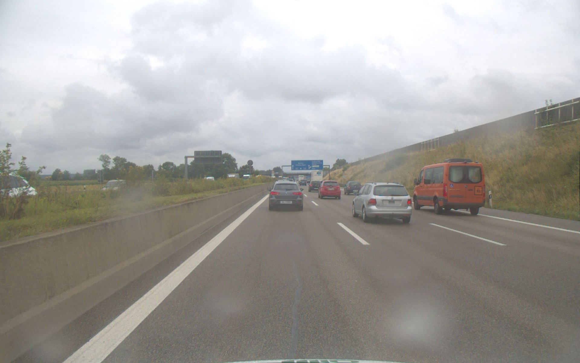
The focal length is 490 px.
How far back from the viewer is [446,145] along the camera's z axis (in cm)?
7747

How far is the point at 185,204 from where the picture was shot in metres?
11.7

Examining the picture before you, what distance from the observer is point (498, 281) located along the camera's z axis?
24.7 feet

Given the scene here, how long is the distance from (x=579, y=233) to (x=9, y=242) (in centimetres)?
1519

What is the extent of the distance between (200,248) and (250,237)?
98.1 inches

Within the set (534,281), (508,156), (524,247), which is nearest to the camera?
(534,281)

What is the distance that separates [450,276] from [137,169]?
9.46 metres

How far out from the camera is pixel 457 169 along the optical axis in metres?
21.2

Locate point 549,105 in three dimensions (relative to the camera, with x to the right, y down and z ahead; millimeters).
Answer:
(24470, -6694, 46836)

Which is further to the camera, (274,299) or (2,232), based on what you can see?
(274,299)

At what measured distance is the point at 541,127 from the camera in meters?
48.0

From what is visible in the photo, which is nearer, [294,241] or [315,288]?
[315,288]

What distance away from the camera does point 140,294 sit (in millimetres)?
6465

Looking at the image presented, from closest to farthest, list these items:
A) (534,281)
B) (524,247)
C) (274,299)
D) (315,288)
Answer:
(274,299), (315,288), (534,281), (524,247)

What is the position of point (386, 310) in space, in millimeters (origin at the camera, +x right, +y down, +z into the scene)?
(1092, 1497, 5807)

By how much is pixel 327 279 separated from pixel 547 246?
7.05 metres

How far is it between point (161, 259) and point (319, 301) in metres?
3.78

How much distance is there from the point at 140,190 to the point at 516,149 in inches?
1586

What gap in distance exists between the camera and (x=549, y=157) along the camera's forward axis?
1472 inches

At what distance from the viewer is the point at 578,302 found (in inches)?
251

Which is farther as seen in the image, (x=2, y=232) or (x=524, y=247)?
(x=524, y=247)

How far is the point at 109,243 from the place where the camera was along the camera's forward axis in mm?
6518

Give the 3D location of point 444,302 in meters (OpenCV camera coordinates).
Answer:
(1.91, 1.51, 6.21)
